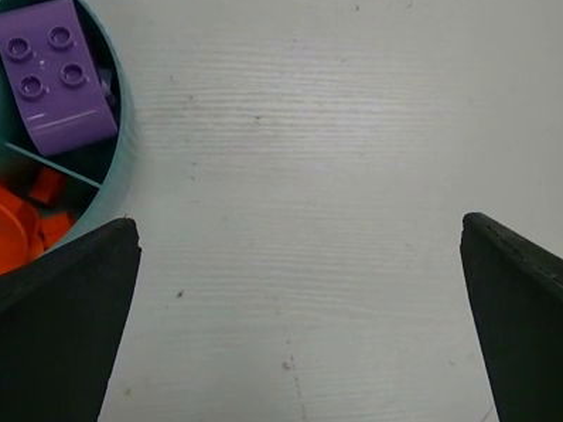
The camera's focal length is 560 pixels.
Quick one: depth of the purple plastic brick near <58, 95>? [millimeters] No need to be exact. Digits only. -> 218
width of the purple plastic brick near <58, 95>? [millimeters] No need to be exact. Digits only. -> 31
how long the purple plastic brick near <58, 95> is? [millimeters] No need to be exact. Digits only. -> 60
